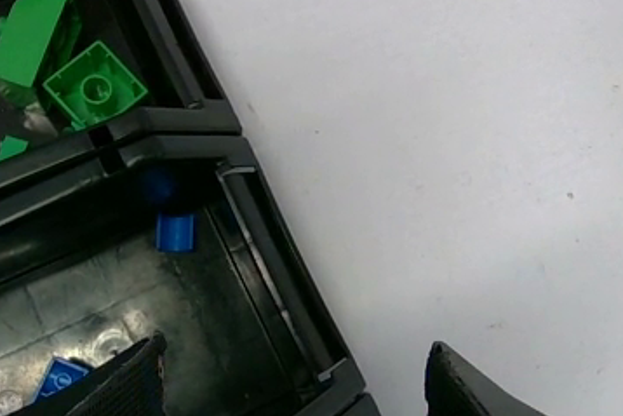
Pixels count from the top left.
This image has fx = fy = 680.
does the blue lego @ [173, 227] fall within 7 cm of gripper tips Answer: No.
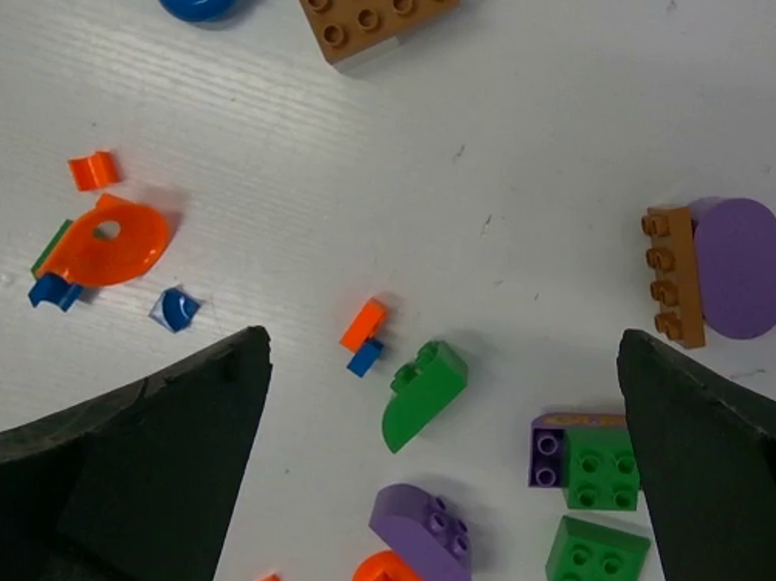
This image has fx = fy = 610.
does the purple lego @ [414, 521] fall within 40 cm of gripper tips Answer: Yes.
